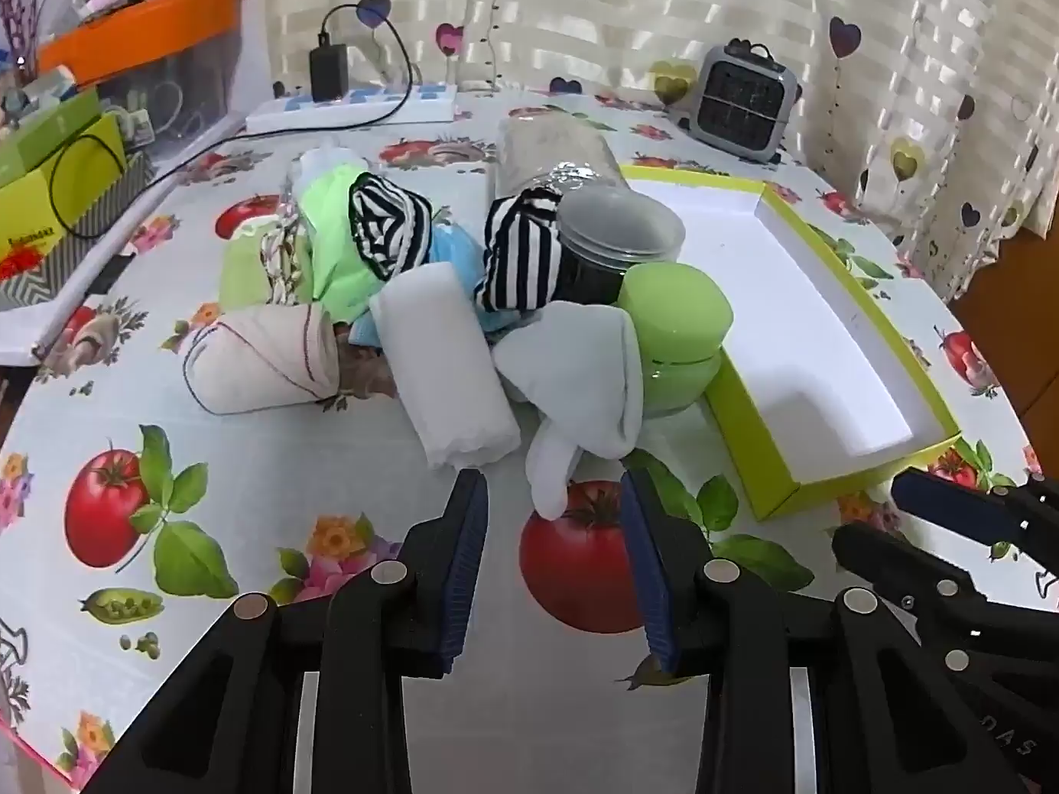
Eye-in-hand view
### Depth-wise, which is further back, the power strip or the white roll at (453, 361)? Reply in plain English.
Looks like the power strip.

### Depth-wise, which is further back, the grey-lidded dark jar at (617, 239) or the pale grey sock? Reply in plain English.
Looks like the grey-lidded dark jar.

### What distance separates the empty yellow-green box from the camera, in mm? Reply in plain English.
180 mm or so.

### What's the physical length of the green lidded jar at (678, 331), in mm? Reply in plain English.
close to 66 mm

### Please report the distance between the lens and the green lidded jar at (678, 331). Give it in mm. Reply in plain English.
Close to 187 mm.

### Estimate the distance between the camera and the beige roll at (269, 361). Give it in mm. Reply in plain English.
Maybe 175 mm.

